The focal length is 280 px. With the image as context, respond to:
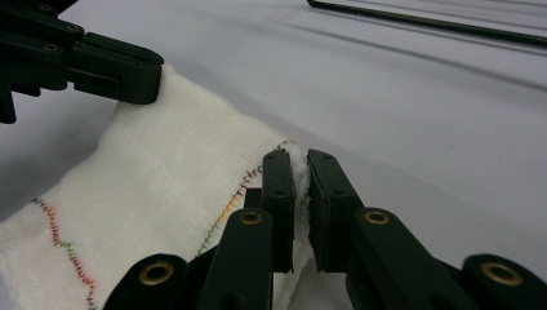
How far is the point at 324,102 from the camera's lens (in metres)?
0.159

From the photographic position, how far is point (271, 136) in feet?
0.383

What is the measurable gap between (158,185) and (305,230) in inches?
3.38

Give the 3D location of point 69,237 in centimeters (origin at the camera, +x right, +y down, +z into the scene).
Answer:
(-10.5, 4.2, 14.3)

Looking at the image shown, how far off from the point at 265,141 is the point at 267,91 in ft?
0.231

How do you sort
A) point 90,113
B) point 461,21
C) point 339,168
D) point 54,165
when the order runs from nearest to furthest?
1. point 339,168
2. point 461,21
3. point 54,165
4. point 90,113

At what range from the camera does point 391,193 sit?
0.121 metres

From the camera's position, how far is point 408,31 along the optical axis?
17.0 cm

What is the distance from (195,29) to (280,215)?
22.4 cm

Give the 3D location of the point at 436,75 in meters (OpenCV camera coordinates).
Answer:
(0.087, -0.042, 0.147)

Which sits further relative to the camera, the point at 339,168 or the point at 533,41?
the point at 533,41

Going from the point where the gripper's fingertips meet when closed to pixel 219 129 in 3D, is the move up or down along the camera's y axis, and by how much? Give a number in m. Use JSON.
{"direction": "up", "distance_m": 0.018}

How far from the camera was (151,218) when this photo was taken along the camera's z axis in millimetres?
131

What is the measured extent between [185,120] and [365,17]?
138 mm

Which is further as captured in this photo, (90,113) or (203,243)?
(90,113)

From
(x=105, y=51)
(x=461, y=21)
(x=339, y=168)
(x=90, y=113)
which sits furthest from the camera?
(x=90, y=113)

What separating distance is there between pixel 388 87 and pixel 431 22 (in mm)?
55

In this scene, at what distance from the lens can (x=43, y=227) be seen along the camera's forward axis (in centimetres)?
15.4

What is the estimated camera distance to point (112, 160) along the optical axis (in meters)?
0.167

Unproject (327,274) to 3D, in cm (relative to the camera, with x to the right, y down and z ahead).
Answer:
(1.9, 4.2, 9.9)

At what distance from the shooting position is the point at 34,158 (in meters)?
0.212

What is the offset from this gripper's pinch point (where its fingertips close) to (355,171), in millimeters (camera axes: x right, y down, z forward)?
(30, 1, 20)

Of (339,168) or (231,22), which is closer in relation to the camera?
(339,168)

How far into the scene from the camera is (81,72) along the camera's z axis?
134 mm

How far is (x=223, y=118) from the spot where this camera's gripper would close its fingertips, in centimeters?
4.7

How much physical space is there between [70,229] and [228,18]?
0.193 meters

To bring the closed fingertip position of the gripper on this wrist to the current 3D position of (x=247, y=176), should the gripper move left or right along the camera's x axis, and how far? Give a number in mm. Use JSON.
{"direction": "left", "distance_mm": 19}
